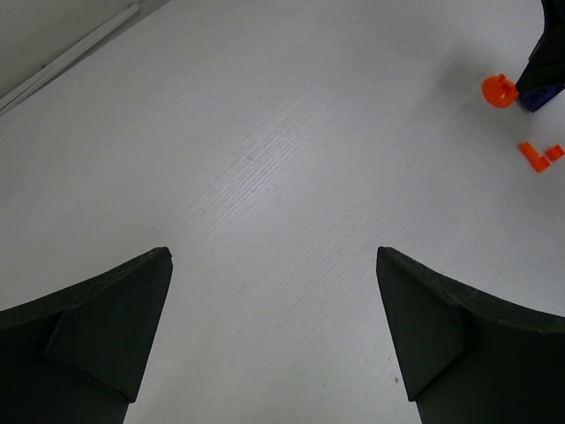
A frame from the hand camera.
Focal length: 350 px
### What's the as-the-crow-flies distance from the point at (443, 346) to the point at (233, 185), in cm?
Approximately 31.2 cm

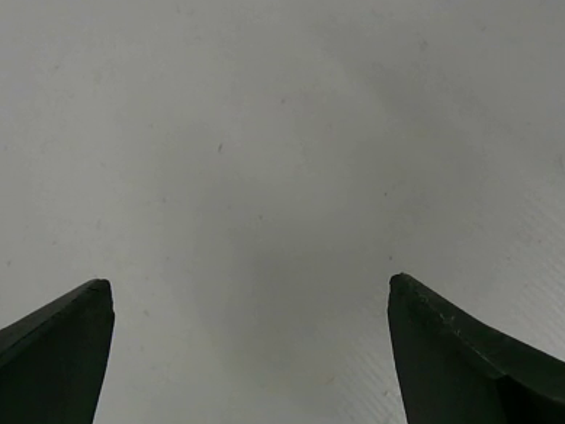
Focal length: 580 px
### What's the as-the-crow-flies distance from the point at (177, 263) to the point at (182, 218), in cm?
Approximately 2.4 cm

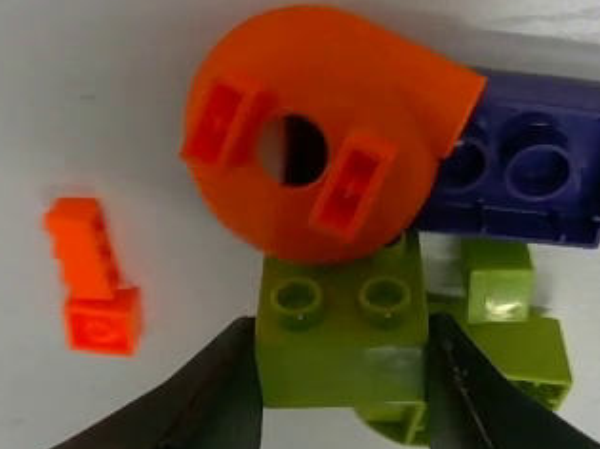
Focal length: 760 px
### What's the as-the-crow-flies distance from the point at (107, 223) to the point at (324, 331), in cm?
Approximately 6.1 cm

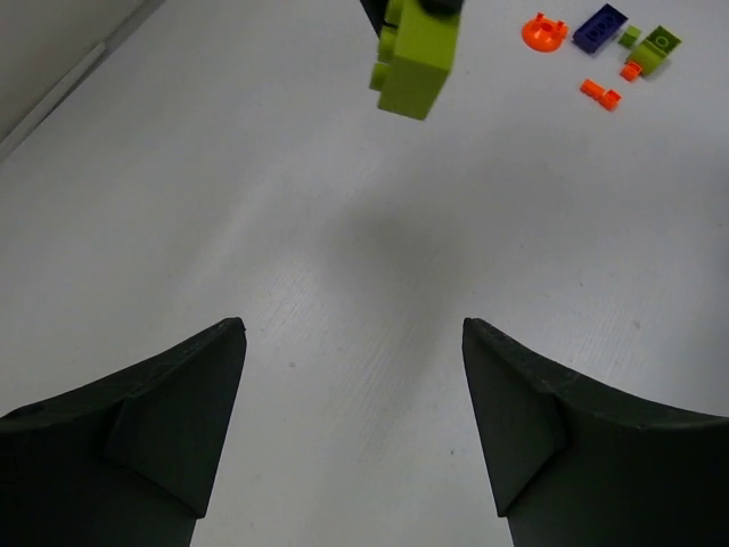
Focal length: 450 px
### What's the as-the-crow-flies distance from the point at (329, 186) to the point at (215, 402), in cm?
Approximately 32.1 cm

